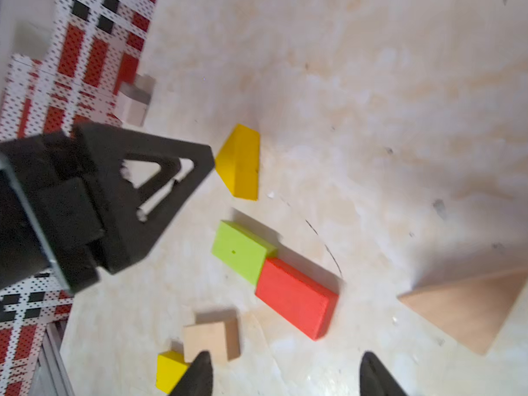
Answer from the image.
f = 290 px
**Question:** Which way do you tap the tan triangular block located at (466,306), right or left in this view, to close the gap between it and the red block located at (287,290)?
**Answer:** left

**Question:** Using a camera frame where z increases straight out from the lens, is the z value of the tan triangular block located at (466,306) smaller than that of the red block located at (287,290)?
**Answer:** yes

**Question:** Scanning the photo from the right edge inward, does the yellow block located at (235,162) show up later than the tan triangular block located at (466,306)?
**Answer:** yes

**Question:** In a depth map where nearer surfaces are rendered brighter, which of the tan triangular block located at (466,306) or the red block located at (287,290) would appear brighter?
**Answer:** the tan triangular block

